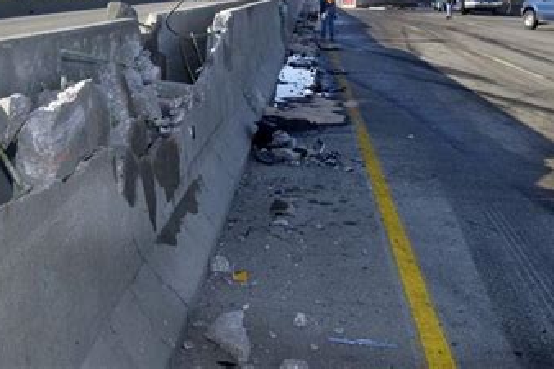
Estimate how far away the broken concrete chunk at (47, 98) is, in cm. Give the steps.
Opposite edges: (35, 104), (59, 90)
Actual size ≈ 14.8 cm
Size in pixels = sqrt((59 - 35)^2 + (104 - 90)^2) = 28 px
Focal length ≈ 740 px
Distance = focal length * actual size / size in pixels = 740 * 14.8 / 28 = 391.1 cm
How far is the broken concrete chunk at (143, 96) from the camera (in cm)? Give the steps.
Opposite edges: (131, 67), (146, 120)
Actual size ≈ 39.0 cm
Size in pixels = sqrt((146 - 131)^2 + (120 - 67)^2) = 55 px
Distance = focal length * actual size / size in pixels = 740 * 39.0 / 55 = 524.7 cm
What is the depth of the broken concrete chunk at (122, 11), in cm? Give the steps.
Opposite edges: (106, 11), (137, 12)
Actual size ≈ 29.8 cm
Size in pixels = sqrt((137 - 106)^2 + (12 - 11)^2) = 31 px
Distance = focal length * actual size / size in pixels = 740 * 29.8 / 31 = 711.4 cm
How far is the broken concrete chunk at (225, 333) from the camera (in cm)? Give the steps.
Opposite edges: (240, 309), (240, 364)
Actual size ≈ 29.1 cm
Size in pixels = 364 - 309 = 55 px
Distance = focal length * actual size / size in pixels = 740 * 29.1 / 55 = 391.5 cm
